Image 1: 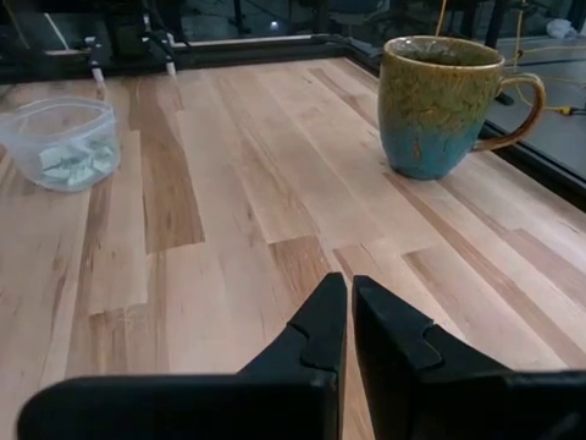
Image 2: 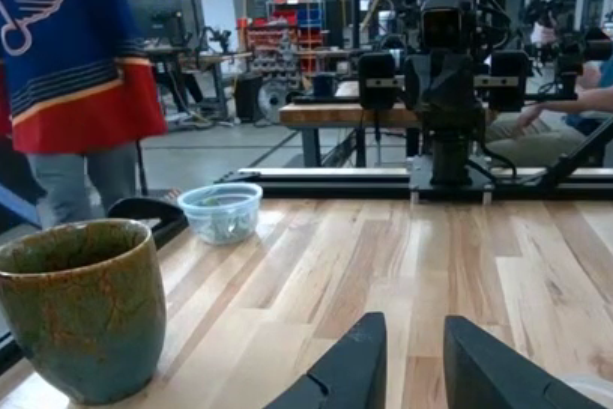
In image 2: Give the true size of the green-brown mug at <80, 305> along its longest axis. About 13.6 centimetres.
